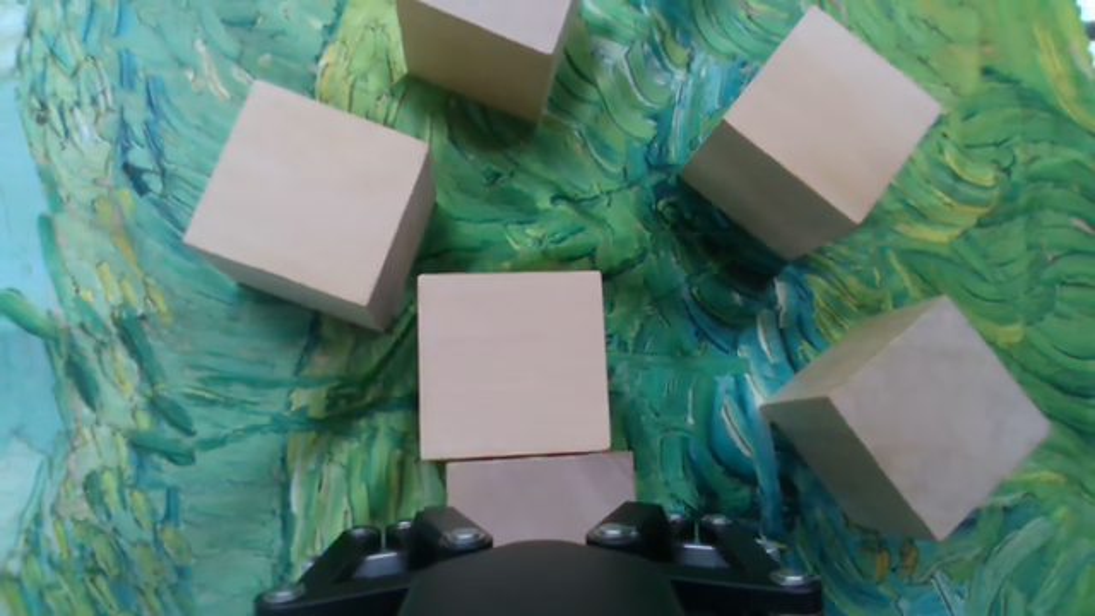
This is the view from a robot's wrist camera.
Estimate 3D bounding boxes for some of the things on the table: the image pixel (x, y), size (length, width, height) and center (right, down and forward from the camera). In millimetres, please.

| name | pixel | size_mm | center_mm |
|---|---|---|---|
| wooden cube | [312, 204] | [64, 61, 57] | [-77, -30, 274] |
| wooden cube | [911, 420] | [61, 60, 59] | [125, 40, 285] |
| wooden cube | [806, 151] | [61, 60, 58] | [97, -62, 299] |

